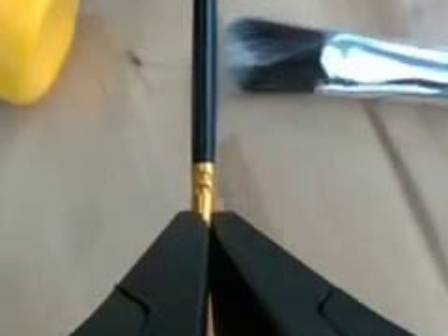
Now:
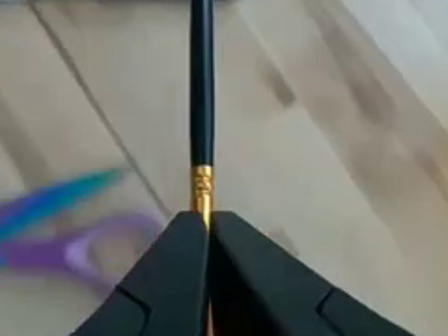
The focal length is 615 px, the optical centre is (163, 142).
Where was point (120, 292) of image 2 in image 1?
on the gripper
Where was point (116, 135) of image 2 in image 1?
out of view
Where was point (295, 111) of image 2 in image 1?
out of view
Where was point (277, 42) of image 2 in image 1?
out of view
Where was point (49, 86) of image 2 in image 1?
[386, 270]
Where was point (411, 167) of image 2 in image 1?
out of view
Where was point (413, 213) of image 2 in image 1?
out of view
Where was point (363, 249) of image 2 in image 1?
out of view
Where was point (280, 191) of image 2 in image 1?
out of view
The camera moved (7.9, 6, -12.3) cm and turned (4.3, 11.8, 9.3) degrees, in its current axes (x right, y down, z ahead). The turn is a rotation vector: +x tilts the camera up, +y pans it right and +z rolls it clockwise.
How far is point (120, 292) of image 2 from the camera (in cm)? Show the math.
In image 1: it moves with the camera, so can't triangulate
Depth by eye ≈ 7.6 cm
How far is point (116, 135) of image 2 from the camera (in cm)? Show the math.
In image 1: out of view, so can't triangulate
Depth by eye ≈ 27.6 cm
